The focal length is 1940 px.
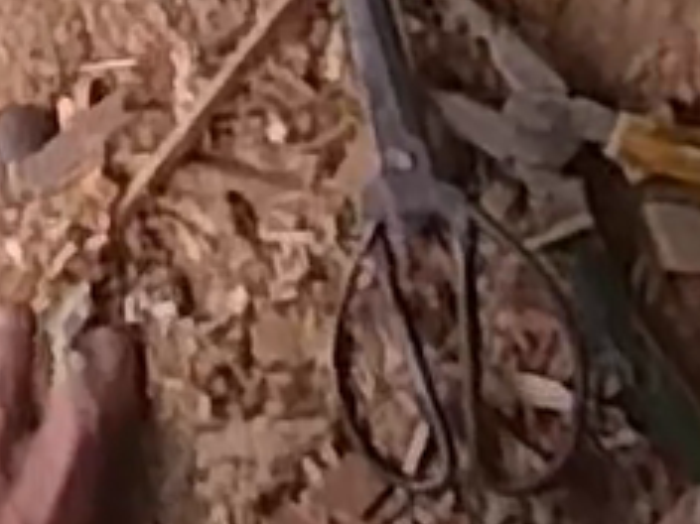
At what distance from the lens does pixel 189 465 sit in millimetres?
665

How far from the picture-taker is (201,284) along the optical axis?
25.83 inches

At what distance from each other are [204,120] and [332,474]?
0.414 ft

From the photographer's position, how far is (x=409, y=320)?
650mm

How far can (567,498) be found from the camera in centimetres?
66.8

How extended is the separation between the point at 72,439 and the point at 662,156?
0.211 meters

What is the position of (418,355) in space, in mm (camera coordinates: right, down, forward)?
(22, 31, 652)

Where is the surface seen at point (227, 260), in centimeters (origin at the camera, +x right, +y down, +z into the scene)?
(-4.1, 0.0, 65.4)

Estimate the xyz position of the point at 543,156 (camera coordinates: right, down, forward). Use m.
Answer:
(0.061, -0.034, 0.632)

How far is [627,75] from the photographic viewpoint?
0.650 meters

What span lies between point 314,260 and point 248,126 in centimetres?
5.0

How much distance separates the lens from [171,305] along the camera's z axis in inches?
25.66

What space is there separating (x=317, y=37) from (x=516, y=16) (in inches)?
2.58

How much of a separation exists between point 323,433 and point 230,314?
0.050 meters

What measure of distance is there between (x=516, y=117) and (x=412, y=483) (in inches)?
5.05

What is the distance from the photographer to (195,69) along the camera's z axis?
63.4 cm

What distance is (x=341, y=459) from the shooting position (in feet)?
2.163

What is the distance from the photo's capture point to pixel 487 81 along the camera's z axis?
64.1 centimetres
